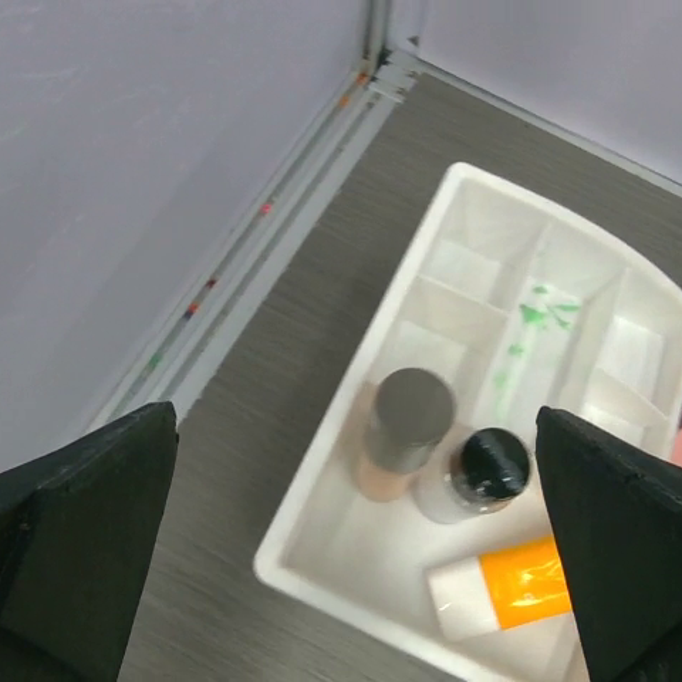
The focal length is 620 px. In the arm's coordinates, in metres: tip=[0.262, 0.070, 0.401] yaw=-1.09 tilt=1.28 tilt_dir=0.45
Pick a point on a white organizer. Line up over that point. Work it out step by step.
White organizer: at (526, 309)
Where the gripper would land: (326, 517)
Gap right in the image ≈ 0.119 m
Gap up in the image ≈ 0.125 m
Image right, in the arm's axes = (cos(yaw), sin(yaw)) = (cos(-1.09), sin(-1.09)) = (0.462, -0.887)
Image up, in the arm's axes = (-sin(yaw), cos(yaw)) = (0.887, 0.462)
Move = gap right × image right + gap up × image up = 0.119 × (0.462, -0.887) + 0.125 × (0.887, 0.462) = (0.166, -0.048) m
New position = tip + move = (0.262, 0.070) + (0.166, -0.048) = (0.428, 0.022) m
Length of the move = √(0.166² + (-0.048)²) = 0.173 m
Lined up to begin with (within 0.02 m)? 0.173 ≥ 0.02, so no
